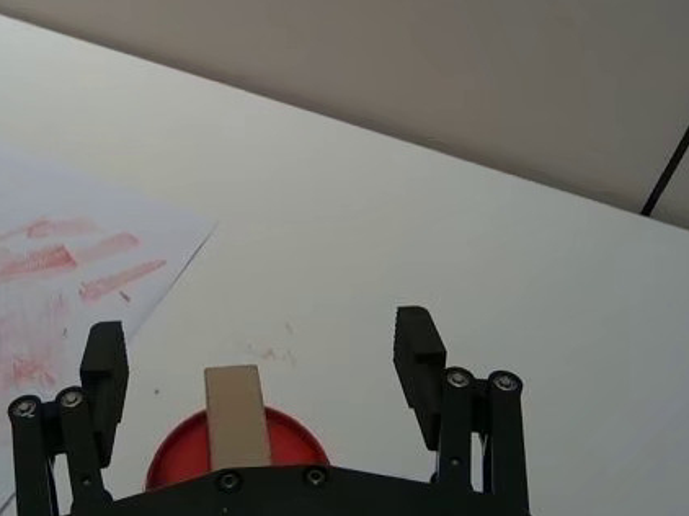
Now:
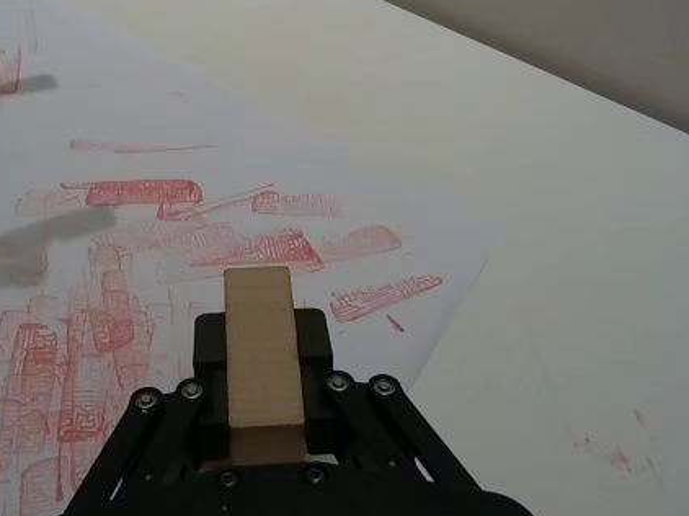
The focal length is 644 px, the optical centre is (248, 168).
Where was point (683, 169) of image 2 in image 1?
[361, 157]
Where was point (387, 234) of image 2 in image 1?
[129, 237]
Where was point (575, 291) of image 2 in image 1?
[263, 255]
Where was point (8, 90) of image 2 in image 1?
out of view
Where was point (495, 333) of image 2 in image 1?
[200, 292]
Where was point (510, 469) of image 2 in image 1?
[195, 376]
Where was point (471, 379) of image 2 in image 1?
[176, 324]
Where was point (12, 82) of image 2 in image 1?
out of view
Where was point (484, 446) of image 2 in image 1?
[179, 365]
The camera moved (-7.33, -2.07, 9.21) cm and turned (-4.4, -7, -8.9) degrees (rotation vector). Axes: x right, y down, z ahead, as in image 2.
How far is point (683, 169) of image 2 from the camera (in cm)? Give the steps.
Same point in image 1: (361, 157)
Lens distortion: small
With the camera's turn undone = (361, 157) rotated by (4.4, 7, 8.9) degrees = (449, 131)
Parallax in x = 449 - 683 = -234 px
Pixels from centre = 449 - 248 = 201 px
Depth = (focal length * move right - pixels from centre * move ahead) / parallax = (644 * (-7.33) - 201 * 9.21) / (-234) = (-4720.52 - 1851.21) / (-234) = -6571.73 / (-234) = 28.1 cm
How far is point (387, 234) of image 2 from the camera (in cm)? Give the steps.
Same point in image 1: (129, 237)
Lens distortion: small
With the camera's turn undone = (129, 237) rotated by (4.4, 7, 8.9) degrees = (204, 174)
Parallax in x = 204 - 387 = -183 px
Pixels from centre = 204 - 248 = -44 px
Depth = (focal length * move right - pixels from centre * move ahead) / parallax = (644 * (-7.33) - (-44) * 9.21) / (-183) = (-4720.52 - (-405.24)) / (-183) = -4315.28 / (-183) = 23.6 cm
